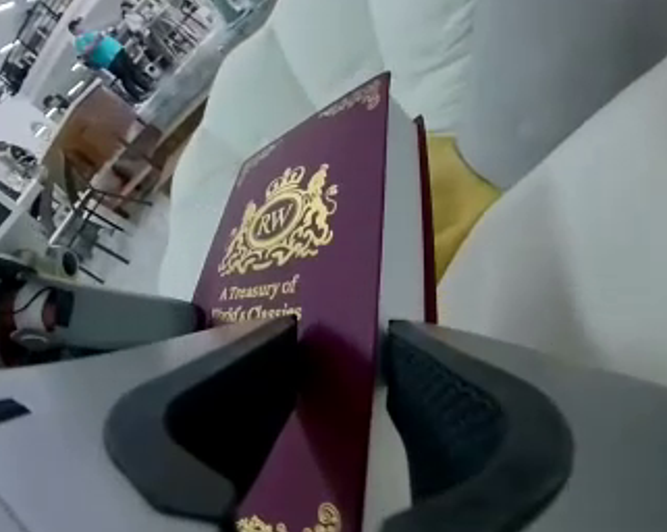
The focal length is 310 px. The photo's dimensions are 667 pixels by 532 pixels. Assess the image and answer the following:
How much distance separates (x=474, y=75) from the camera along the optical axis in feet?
0.995

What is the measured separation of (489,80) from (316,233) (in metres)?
0.296

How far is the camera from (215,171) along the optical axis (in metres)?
0.591

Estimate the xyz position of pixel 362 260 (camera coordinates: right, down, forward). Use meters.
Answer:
(0.011, -0.002, 0.119)

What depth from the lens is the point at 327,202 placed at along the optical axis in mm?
133

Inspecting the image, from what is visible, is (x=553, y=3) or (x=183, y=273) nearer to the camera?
(x=553, y=3)

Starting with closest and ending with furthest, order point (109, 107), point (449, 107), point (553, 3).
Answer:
point (553, 3)
point (449, 107)
point (109, 107)

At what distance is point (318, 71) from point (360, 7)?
0.136 metres

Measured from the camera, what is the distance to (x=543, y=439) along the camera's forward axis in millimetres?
54

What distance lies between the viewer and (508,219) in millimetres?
251

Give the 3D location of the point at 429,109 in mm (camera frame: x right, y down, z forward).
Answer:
(142, -224, 404)

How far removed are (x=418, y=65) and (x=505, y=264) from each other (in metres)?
0.313

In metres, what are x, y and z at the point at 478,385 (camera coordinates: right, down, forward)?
(0.035, 0.031, 0.075)

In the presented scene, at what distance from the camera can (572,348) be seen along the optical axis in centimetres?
17.8

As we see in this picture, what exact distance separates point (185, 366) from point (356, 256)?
68mm

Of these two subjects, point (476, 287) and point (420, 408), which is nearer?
point (420, 408)

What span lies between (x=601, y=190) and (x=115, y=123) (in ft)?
7.887

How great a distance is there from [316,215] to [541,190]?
0.209 m

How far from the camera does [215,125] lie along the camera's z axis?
1.955 feet

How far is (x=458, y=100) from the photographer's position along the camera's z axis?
36.2cm

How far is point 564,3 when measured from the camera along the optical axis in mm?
169

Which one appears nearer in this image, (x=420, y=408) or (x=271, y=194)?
(x=420, y=408)

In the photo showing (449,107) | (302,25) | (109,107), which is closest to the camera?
(449,107)
